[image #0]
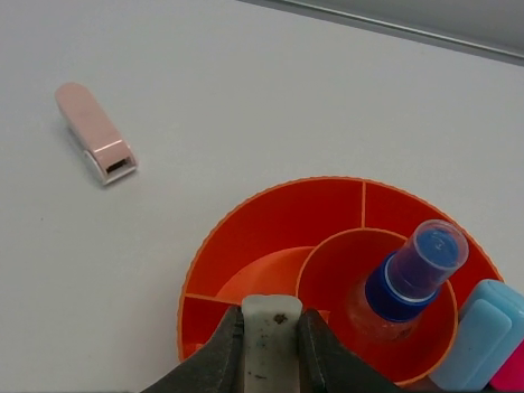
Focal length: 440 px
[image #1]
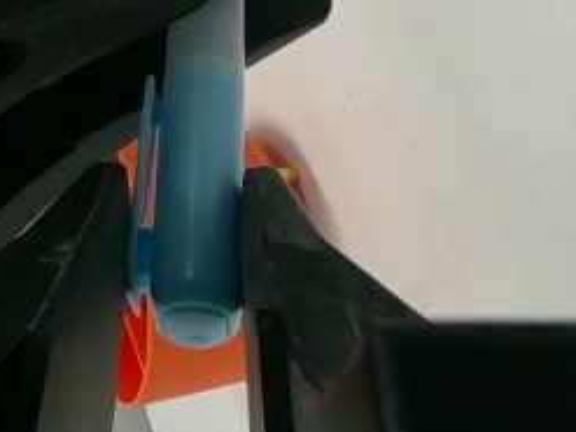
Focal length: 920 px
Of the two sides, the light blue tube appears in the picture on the left.
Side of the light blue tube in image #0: right.
